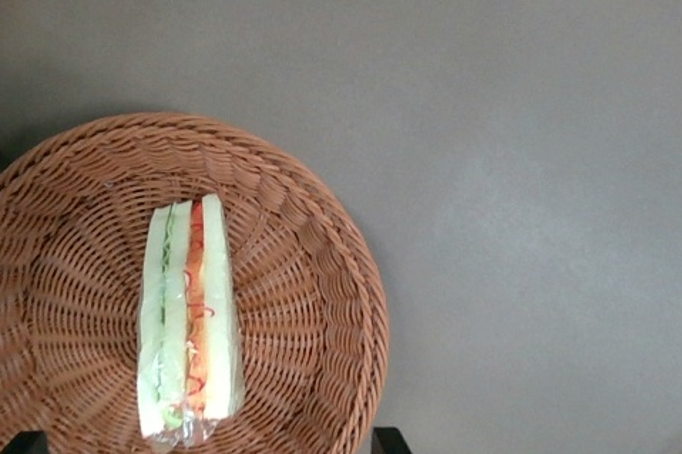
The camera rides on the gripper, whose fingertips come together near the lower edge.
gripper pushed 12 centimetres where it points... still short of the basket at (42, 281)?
Yes.
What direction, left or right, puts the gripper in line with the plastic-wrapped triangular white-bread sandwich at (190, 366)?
Going by the photo, left.
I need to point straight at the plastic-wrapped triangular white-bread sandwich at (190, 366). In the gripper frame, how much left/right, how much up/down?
Shift 36 millimetres to the left and 27 millimetres down.
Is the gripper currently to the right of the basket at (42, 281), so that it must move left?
Yes.
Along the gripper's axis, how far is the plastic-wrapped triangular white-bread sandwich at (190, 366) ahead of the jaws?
Something like 127 millimetres.
